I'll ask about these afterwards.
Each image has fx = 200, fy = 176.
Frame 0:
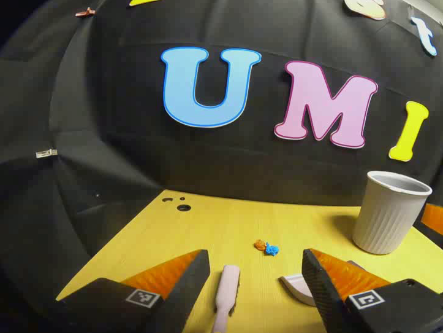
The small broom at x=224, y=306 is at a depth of two hundred seventy-two millimetres.
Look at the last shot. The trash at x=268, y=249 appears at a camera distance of four hundred seventy millimetres.
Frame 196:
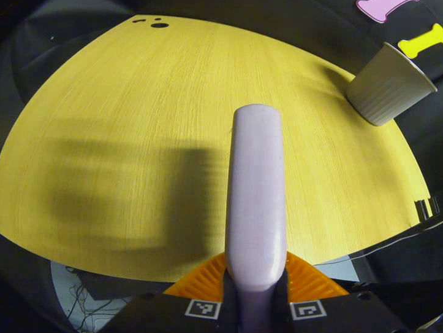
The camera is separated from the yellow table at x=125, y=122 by two hundred fifty-one millimetres.
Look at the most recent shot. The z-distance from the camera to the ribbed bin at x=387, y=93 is three hundred fifty-three millimetres.
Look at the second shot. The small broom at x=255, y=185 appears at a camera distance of one hundred fifteen millimetres.
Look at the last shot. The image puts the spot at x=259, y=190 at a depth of one hundred thirteen millimetres.
